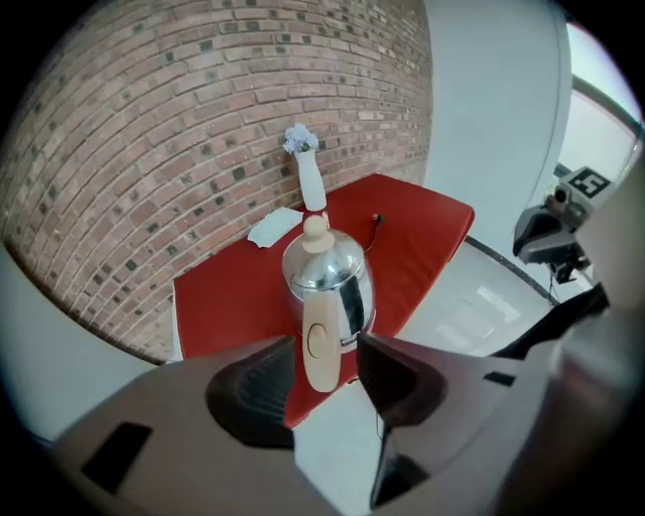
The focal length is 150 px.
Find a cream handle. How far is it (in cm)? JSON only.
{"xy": [320, 341], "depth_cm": 13.1}
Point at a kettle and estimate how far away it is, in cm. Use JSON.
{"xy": [326, 269], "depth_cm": 15.8}
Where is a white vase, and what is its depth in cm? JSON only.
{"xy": [312, 186], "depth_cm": 57.1}
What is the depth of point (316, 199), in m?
0.609
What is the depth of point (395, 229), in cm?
48.5
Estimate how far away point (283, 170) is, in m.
0.558
